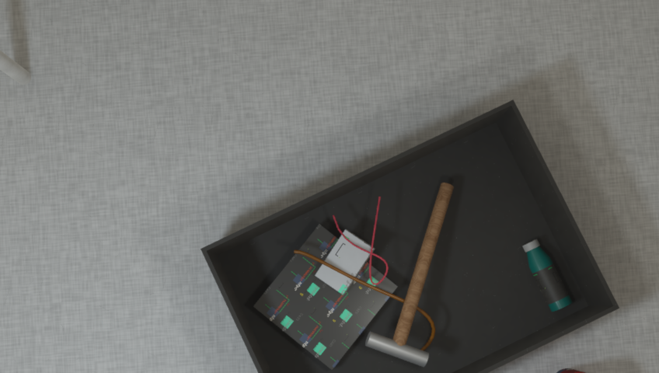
[request] Looking at this photo, what's the depth of the box @ (344,262), in cm? Round it.
[reply] 183
[request] Could you tell me how far apart the hammer @ (415,289) and the box @ (344,262) really are, in cm? Round it.
[reply] 14
[request] Say the depth of the hammer @ (415,289). Give it in cm. Round it.
[reply] 181
[request] Please tell me the depth of the surface at (334,311) as seen from the camera. Give it in cm. Round it.
[reply] 185
[request] Depth of the surface at (618,162) from the viewer, in cm? Round it.
[reply] 193
[request] How far would I have to move to get from the surface at (334,311) to the surface at (595,323) in a straight line, in cm? Round it.
[reply] 49
